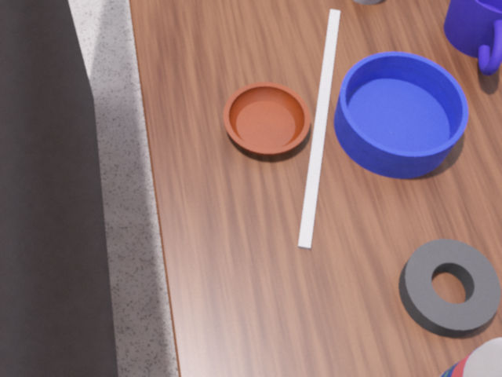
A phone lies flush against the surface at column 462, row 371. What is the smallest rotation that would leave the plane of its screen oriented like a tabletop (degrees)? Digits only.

90

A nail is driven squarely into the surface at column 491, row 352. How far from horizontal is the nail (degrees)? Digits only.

30

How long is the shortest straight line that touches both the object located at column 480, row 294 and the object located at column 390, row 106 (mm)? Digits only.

64

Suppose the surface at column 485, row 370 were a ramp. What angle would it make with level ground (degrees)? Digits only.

61

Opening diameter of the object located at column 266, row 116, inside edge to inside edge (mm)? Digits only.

64

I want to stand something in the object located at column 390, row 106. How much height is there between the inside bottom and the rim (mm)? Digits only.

30

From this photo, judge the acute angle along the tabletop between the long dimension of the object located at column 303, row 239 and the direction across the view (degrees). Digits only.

81

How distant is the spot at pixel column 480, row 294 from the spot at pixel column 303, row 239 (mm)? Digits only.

135

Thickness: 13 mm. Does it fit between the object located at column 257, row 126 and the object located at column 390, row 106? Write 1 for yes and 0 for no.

1

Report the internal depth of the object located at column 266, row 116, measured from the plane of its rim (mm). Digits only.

12

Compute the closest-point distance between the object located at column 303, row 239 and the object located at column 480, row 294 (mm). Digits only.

71

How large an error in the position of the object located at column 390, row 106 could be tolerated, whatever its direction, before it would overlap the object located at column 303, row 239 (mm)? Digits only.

7

